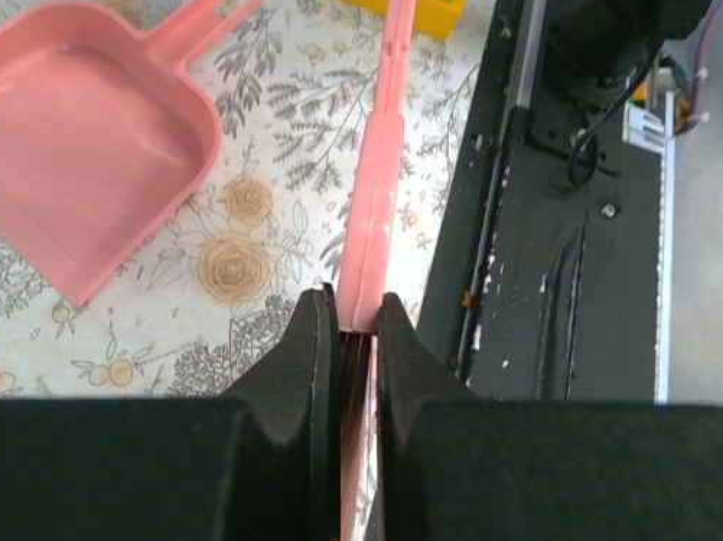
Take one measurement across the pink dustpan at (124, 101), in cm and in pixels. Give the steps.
Physical size ≈ 13.2 cm
Endpoints: (31, 9), (203, 179)
Apparent size = √((203 - 31)² + (179 - 9)²) = 242 px
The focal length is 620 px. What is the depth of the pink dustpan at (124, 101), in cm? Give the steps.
Depth = focal length · physical size / apparent size = 620 · 13.2 / 242 = 33.8 cm
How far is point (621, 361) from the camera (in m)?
0.38
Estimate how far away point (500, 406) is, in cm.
3.4
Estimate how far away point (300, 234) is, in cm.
35.8
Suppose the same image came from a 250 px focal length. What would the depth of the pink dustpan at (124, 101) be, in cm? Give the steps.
Depth = focal length · physical size / apparent size = 250 · 13.2 / 242 = 13.6 cm
